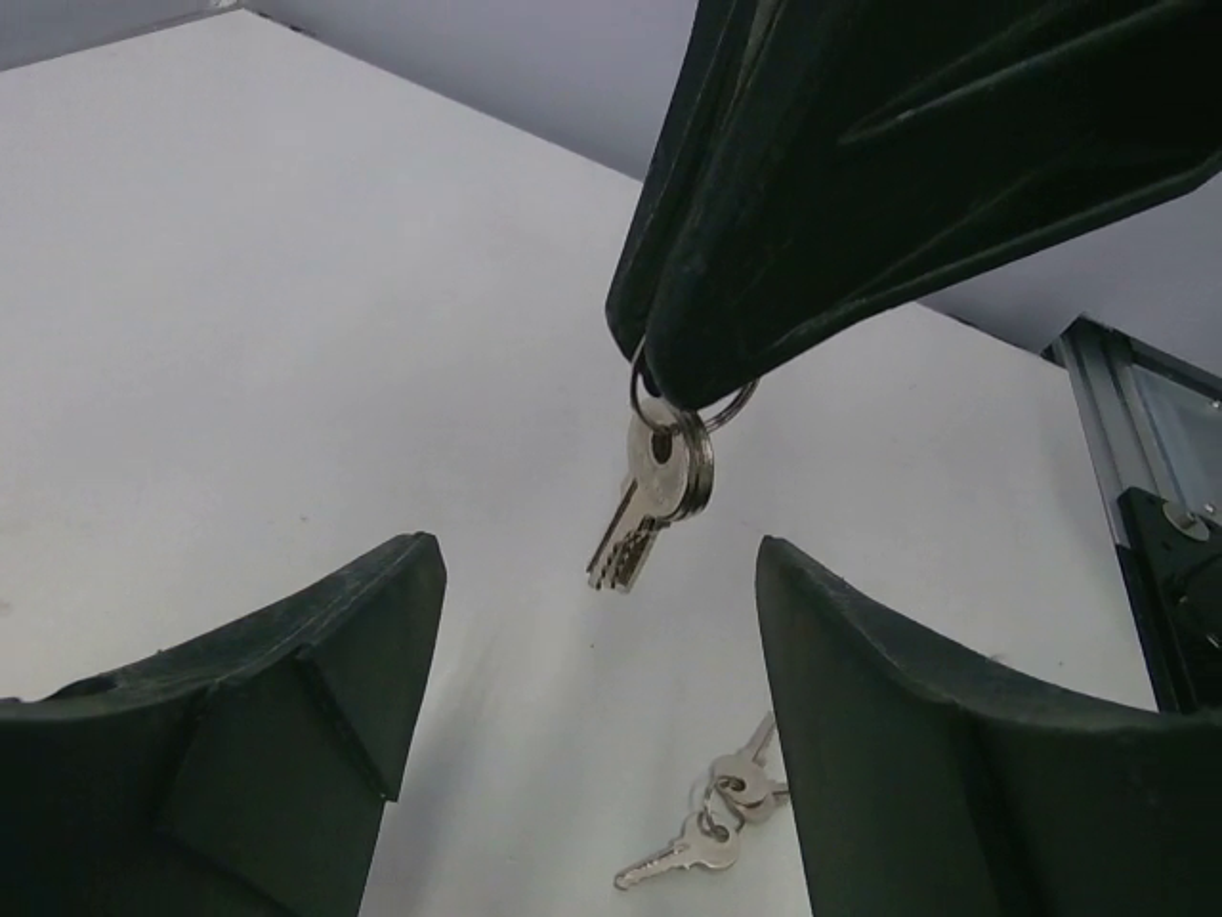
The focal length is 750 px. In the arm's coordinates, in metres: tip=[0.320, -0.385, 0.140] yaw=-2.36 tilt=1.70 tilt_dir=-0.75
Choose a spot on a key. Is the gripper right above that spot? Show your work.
Key: pixel (711, 849)
Spot straight below the gripper: (491, 799)
Offset right in the image ≈ 0.074 m
Offset up in the image ≈ -0.007 m
Image right, in the arm's axes = (cos(yaw), sin(yaw)) = (cos(-2.36), sin(-2.36)) = (-0.710, -0.704)
Image up, in the arm's axes = (-sin(yaw), cos(yaw)) = (0.704, -0.710)
Move = offset right × image right + offset up × image up = 0.074 × (-0.710, -0.704) + (-0.007) × (0.704, -0.710) = (-0.057, -0.047) m
Target = tip + move = (0.320, -0.385) + (-0.057, -0.047) = (0.263, -0.432) m
Length of the move = √((-0.057)² + (-0.047)²) = 0.074 m
Lined up (within 0.02 m)? 0.074 ≥ 0.02, so no
